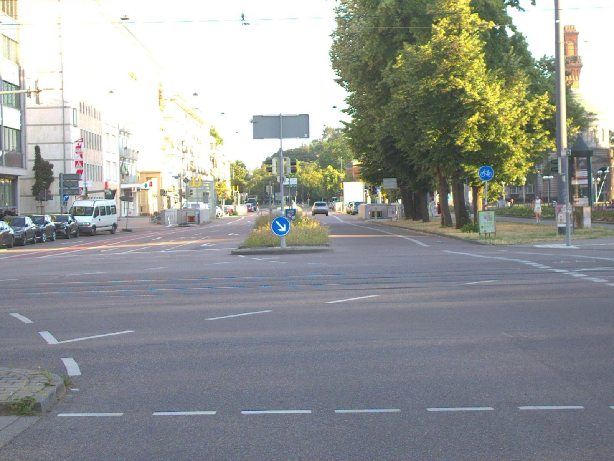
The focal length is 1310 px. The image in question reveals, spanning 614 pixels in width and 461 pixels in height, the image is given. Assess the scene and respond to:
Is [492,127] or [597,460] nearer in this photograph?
[597,460]

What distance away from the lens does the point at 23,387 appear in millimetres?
10789

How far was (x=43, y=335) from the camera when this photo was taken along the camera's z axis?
633 inches

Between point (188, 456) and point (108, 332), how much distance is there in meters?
8.10

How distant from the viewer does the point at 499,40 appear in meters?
67.9

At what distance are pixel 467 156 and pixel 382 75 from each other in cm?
1481

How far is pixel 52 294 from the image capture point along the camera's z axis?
23.3 metres

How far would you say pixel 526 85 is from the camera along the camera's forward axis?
59.0 meters

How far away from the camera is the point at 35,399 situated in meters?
10.1

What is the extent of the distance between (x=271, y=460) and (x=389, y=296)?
42.0 ft

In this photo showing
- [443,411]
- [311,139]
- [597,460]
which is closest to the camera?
[597,460]

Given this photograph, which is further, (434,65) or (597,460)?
(434,65)

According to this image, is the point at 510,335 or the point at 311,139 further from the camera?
the point at 311,139

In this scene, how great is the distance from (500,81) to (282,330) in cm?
4568

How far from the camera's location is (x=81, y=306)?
19.7 metres

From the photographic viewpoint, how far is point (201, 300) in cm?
2052

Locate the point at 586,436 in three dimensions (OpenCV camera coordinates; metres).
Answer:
(1.91, 1.40, 8.99)

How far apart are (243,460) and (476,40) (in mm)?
51194

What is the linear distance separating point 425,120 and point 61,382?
5380cm

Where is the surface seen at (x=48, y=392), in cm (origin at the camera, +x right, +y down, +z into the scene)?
(-206, 128, 1046)

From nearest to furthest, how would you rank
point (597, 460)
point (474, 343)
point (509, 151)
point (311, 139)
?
point (597, 460) → point (474, 343) → point (311, 139) → point (509, 151)

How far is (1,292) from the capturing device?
24289mm

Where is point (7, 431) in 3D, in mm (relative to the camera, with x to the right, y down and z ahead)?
(-2100, 1398, 9214)
